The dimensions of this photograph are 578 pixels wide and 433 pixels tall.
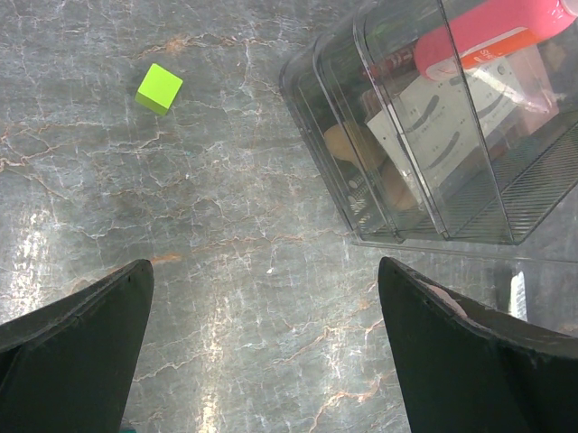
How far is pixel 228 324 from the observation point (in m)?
0.32

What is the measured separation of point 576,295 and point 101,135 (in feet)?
2.02

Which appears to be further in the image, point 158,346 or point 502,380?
point 158,346

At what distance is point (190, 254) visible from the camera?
12.10 inches

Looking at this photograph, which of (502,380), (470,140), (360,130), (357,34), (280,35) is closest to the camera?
(502,380)

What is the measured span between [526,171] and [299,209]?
0.606 ft

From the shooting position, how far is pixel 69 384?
84 mm

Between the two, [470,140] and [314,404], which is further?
[314,404]

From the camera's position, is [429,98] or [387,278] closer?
[387,278]

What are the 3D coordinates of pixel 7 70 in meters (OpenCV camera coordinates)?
(-0.190, -0.099, 0.252)

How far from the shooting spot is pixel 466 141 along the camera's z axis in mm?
226

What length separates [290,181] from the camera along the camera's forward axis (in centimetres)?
35.0

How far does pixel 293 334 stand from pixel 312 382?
50mm

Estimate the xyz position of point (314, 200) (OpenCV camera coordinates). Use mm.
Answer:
(23, -14, 361)

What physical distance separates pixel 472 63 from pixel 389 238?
14.8cm

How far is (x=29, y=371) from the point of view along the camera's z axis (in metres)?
0.07

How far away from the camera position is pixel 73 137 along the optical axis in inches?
10.64

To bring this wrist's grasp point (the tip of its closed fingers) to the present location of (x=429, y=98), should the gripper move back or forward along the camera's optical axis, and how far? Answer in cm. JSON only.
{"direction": "forward", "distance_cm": 7.9}

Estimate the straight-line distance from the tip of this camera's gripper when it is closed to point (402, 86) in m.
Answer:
0.15

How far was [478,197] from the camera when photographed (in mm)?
240

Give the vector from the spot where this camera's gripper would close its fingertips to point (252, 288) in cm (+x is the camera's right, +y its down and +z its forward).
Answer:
(-2.2, 4.2, 18.3)

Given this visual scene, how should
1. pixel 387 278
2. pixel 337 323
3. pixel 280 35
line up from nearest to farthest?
1. pixel 387 278
2. pixel 280 35
3. pixel 337 323

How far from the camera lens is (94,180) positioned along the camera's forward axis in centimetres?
27.6

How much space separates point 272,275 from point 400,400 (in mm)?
199

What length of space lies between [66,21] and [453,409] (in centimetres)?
32.3

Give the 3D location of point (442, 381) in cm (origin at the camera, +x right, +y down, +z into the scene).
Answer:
(3.7, 4.0, 9.6)

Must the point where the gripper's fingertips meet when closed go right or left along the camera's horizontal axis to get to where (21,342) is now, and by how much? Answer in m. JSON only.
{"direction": "left", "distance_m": 0.041}
